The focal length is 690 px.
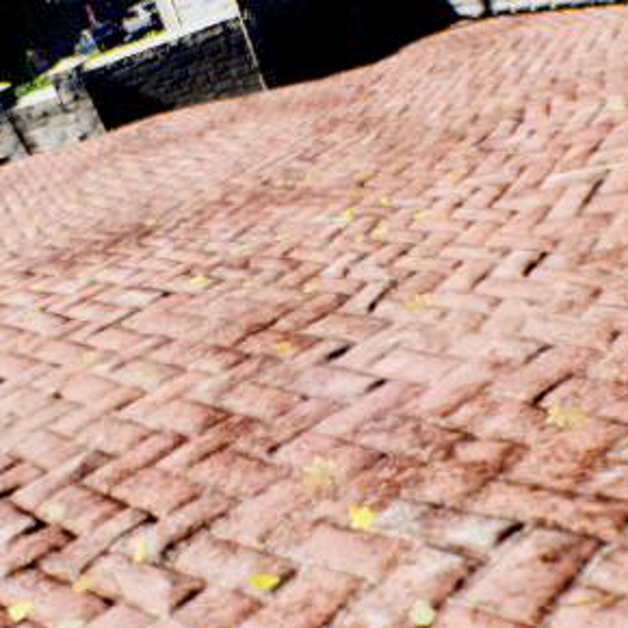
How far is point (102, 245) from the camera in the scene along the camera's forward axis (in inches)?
194

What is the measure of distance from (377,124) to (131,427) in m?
3.70

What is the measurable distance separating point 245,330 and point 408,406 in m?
1.05

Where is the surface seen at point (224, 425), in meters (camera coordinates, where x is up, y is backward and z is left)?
(-0.45, -2.86, 0.38)

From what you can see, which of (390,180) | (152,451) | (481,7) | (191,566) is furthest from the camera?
(481,7)

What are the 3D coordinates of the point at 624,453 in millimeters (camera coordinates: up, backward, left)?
(-425, -2281, -943)

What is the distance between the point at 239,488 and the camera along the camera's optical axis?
8.32ft

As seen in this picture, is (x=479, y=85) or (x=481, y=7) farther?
(x=481, y=7)

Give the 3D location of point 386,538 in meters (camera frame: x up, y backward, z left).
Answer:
(-0.68, -2.21, -0.21)

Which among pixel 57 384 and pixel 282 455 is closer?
pixel 282 455

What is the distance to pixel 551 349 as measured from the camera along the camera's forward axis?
109 inches

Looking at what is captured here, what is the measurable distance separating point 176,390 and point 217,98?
18.5 ft

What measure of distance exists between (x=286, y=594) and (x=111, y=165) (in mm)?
5496

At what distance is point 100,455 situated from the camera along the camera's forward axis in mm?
2882

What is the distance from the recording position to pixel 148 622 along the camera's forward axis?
2.14m

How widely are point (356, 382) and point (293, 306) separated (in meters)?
0.76

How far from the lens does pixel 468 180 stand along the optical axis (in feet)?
14.2

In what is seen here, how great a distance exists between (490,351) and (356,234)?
56.1 inches

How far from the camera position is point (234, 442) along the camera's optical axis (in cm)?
275

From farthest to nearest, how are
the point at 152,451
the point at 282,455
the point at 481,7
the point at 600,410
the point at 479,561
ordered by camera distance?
the point at 481,7
the point at 152,451
the point at 282,455
the point at 600,410
the point at 479,561

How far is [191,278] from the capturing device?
409 centimetres

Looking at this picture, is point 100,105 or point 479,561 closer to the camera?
point 479,561

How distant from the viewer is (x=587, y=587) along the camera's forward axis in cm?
193
